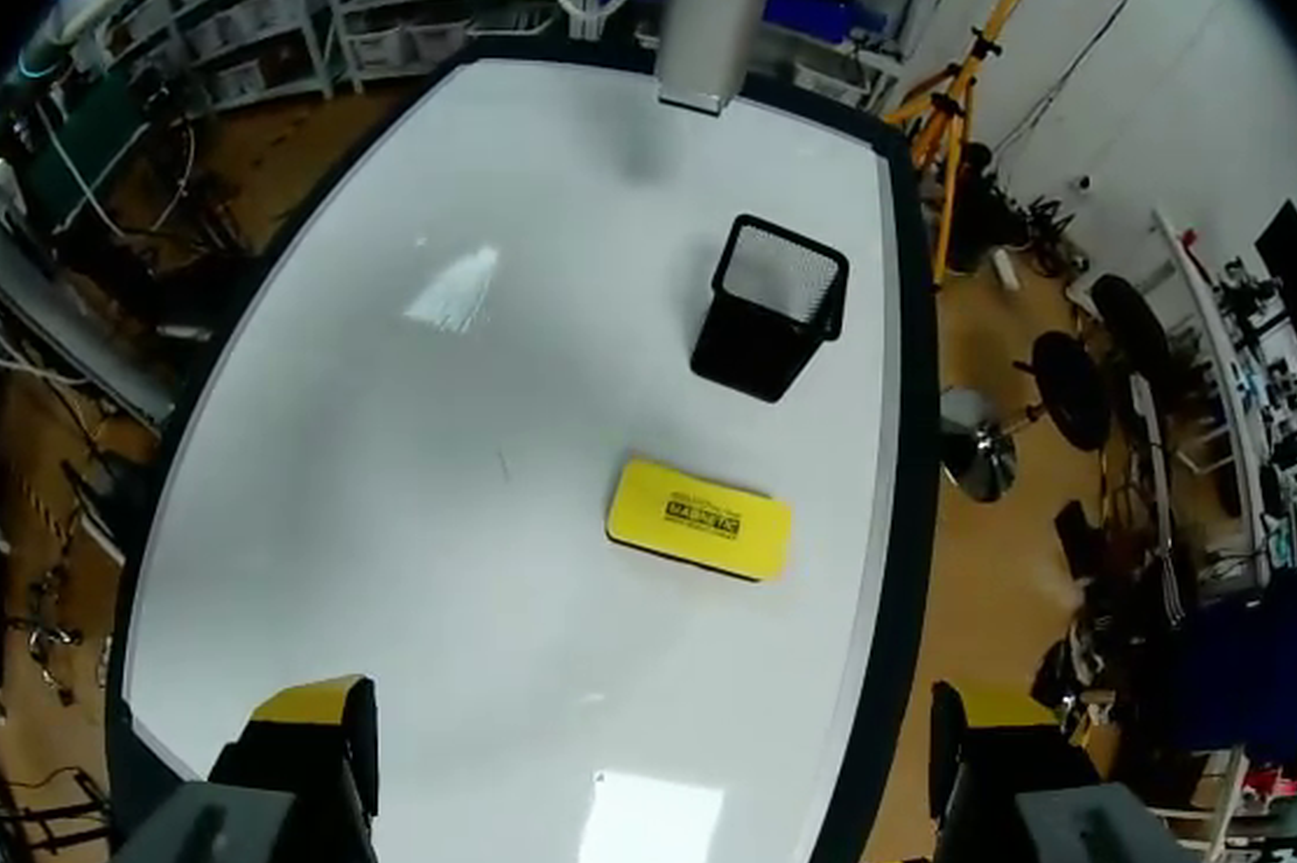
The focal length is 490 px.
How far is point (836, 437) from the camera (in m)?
0.352
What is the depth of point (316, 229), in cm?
36.1
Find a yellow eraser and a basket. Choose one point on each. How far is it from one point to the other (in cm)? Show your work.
Yellow eraser: at (670, 511), depth ≈ 29.2 cm
Basket: at (777, 283), depth ≈ 31.5 cm
Offset in the image plane ≈ 17.2 cm
Depth offset = 31.5 − 29.2 = 2.3 cm
Total distance = √(offset in the image plane² + depth offset²) = √(17.2² + 2.3²) = 17.4 cm
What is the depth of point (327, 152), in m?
1.386
